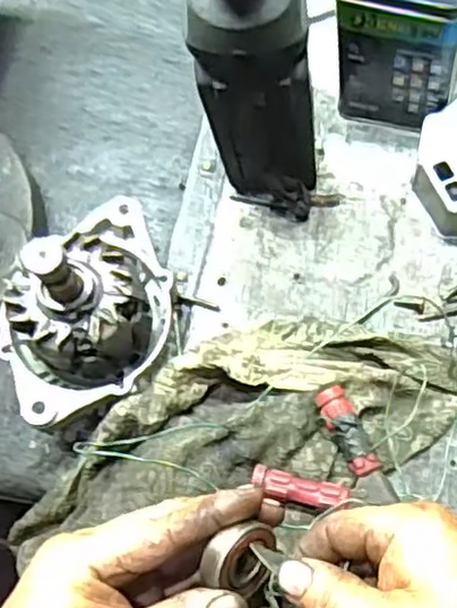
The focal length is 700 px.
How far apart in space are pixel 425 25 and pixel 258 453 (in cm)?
32.5

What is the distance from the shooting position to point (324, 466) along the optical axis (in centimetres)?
49.2

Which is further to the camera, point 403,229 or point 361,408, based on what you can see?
point 403,229

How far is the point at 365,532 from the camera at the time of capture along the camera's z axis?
0.939 ft

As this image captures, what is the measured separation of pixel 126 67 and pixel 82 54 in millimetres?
46

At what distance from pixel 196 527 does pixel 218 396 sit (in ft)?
0.79

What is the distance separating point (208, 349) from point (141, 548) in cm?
26.5

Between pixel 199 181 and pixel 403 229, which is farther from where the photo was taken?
pixel 199 181

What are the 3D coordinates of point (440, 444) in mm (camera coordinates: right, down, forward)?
(157, 104, 498)

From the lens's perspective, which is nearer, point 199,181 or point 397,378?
point 397,378

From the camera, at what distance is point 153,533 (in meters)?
0.30

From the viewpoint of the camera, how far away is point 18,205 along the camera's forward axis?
634 mm

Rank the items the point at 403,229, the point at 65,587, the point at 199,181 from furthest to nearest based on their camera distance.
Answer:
1. the point at 199,181
2. the point at 403,229
3. the point at 65,587

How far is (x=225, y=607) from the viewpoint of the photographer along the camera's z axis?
293 millimetres

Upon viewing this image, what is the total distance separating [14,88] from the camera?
75.0cm

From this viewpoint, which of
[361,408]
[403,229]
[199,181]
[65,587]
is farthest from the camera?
[199,181]

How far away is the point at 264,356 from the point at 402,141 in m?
0.22

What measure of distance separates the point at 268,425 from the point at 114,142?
0.33 meters

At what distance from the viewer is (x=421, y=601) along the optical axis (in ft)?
0.82

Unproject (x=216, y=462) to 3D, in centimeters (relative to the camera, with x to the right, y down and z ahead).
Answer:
(-0.9, 11.2, 49.0)

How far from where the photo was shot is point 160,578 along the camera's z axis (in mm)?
330

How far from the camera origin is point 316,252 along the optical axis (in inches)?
23.22

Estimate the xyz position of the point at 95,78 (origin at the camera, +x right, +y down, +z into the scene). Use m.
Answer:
(-0.114, -0.195, 0.737)
